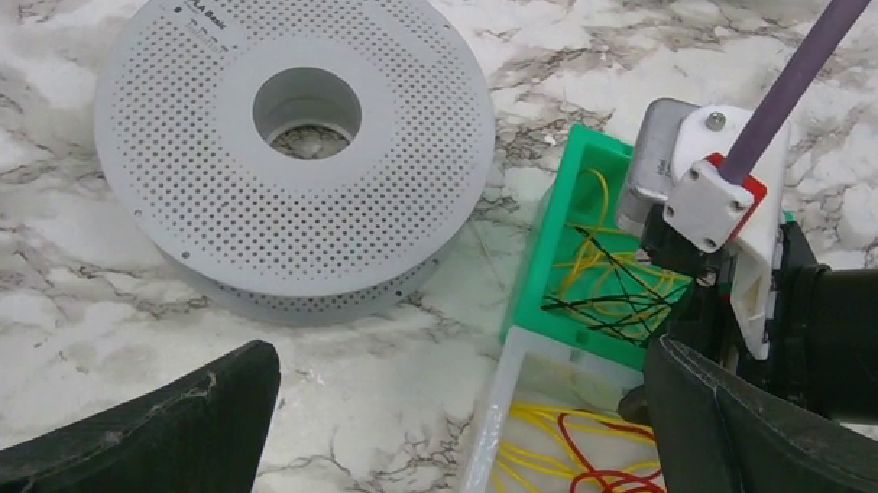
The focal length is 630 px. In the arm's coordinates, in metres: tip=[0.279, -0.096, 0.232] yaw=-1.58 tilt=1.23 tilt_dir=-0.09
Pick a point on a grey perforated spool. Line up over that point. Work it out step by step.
Grey perforated spool: at (287, 42)
Spot straight below the gripper: (388, 438)
Offset right in the image ≈ -0.071 m
Offset up in the image ≈ 0.196 m
Image right, in the arm's axes = (cos(yaw), sin(yaw)) = (cos(-1.58), sin(-1.58)) = (-0.009, -1.000)
Image up, in the arm's axes = (-sin(yaw), cos(yaw)) = (1.000, -0.009)
Move = offset right × image right + offset up × image up = -0.071 × (-0.009, -1.000) + 0.196 × (1.000, -0.009) = (0.197, 0.069) m
Target = tip + move = (0.279, -0.096) + (0.197, 0.069) = (0.476, -0.027) m
Length of the move = √(0.197² + 0.069²) = 0.209 m
Already lined up (within 0.02 m)? 0.209 ≥ 0.02, so no
